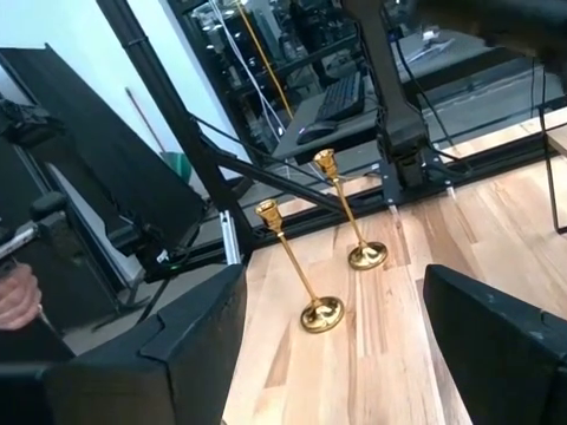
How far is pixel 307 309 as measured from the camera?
1.875 feet

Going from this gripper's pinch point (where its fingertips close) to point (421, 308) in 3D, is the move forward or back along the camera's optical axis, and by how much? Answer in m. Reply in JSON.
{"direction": "forward", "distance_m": 0.373}

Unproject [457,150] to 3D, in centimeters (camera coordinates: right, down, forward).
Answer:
(37.3, -13.3, 79.4)

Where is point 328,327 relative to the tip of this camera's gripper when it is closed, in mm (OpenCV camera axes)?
(46, 140, 416)

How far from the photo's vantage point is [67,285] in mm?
2695

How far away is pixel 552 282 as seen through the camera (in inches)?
16.66

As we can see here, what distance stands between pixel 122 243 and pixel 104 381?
83.8 cm

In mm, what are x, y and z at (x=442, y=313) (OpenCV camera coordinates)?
(39, 25, 92)

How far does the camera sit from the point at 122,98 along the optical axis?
3274mm

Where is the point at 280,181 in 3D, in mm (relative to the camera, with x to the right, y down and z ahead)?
(-4, -60, 734)

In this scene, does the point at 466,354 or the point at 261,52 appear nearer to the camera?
the point at 466,354

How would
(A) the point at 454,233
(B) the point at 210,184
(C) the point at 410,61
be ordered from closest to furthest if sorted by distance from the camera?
(A) the point at 454,233, (B) the point at 210,184, (C) the point at 410,61

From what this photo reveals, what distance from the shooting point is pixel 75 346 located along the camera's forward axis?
8.711 ft

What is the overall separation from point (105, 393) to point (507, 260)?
542 millimetres

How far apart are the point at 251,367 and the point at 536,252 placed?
411 mm

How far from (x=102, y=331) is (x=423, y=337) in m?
2.717

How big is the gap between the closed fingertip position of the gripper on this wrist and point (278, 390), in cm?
42.0

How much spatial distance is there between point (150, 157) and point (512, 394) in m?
3.682

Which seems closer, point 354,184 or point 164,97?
point 164,97

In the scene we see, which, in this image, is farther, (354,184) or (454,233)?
(354,184)

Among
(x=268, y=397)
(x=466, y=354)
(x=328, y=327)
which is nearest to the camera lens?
(x=466, y=354)

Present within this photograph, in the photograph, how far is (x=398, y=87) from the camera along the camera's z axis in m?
0.606

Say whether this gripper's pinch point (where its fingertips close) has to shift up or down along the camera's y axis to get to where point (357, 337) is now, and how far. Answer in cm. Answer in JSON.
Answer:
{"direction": "down", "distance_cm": 14.3}

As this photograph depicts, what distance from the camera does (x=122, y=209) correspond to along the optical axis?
2.640 feet

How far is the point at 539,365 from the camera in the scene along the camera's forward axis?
0.060 m

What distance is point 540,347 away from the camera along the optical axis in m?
0.060

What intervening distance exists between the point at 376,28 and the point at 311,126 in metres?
0.550
